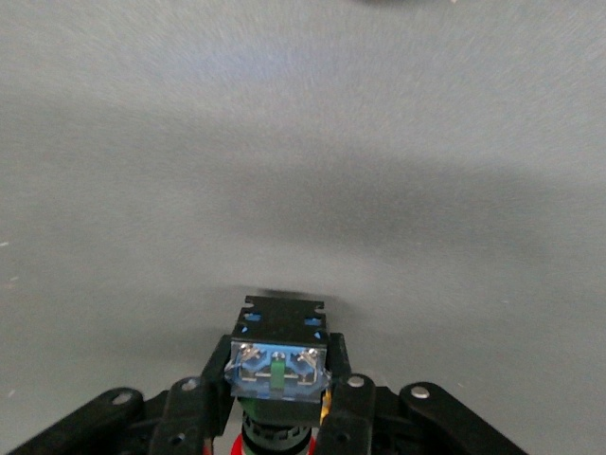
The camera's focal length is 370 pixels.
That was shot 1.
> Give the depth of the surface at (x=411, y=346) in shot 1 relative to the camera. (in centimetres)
about 16.6 cm
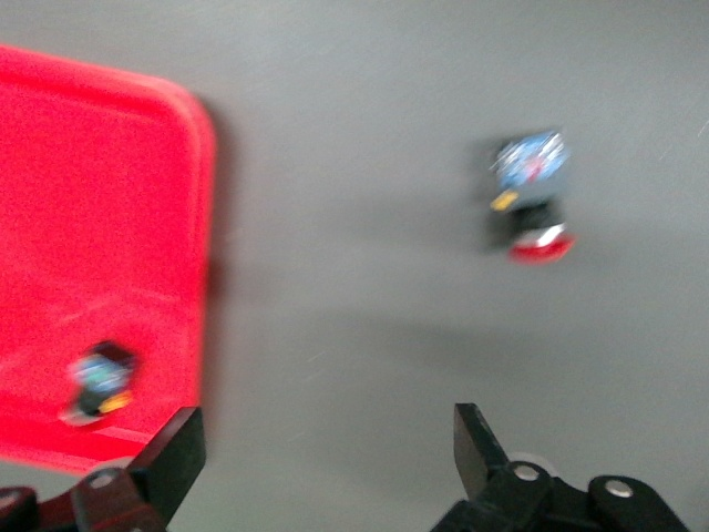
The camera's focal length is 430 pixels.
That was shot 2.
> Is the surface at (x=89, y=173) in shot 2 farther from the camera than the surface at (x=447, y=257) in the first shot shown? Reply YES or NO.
YES
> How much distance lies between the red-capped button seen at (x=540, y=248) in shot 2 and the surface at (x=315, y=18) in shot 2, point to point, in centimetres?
about 20.2 cm
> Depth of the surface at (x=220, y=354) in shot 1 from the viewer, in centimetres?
about 14.0 cm
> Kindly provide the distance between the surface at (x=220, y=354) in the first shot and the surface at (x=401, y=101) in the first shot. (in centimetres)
about 11.4 cm
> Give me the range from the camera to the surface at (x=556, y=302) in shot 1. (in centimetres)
about 15.5 cm
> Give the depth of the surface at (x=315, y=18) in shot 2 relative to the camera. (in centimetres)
about 26.0 cm
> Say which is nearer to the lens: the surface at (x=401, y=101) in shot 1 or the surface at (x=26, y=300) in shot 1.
the surface at (x=401, y=101) in shot 1
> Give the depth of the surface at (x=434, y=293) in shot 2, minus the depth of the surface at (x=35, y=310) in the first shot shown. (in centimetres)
15.0 cm
